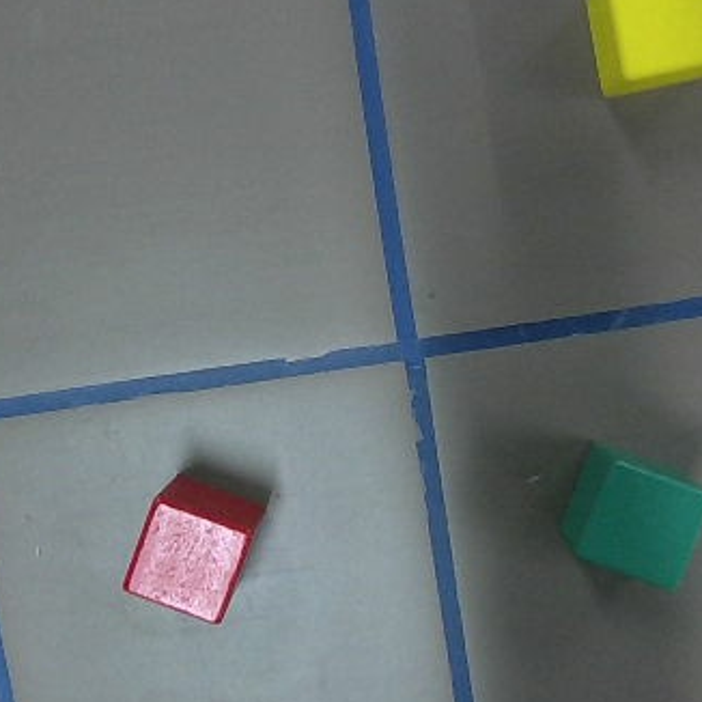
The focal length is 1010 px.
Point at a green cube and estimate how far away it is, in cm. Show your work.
Pixel: (634, 517)
Edge pixels: (614, 569), (655, 467)
Span in the image = √((655 − 614)² + (569 − 467)²) = 110 px
Real span ≈ 5.0 cm
Depth = focal length × real span / span in the image = 1010 × 5.0 / 110 = 45.9 cm
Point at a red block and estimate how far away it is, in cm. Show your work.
Pixel: (199, 528)
Edge pixels: (170, 608), (215, 489)
Span in the image = √((215 − 170)² + (608 − 489)²) = 127 px
Real span ≈ 6.1 cm
Depth = focal length × real span / span in the image = 1010 × 6.1 / 127 = 48.5 cm
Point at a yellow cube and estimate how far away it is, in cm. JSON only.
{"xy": [657, 9], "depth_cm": 42.6}
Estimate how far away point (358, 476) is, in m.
0.513
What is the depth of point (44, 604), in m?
0.529
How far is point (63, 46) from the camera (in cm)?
47.8
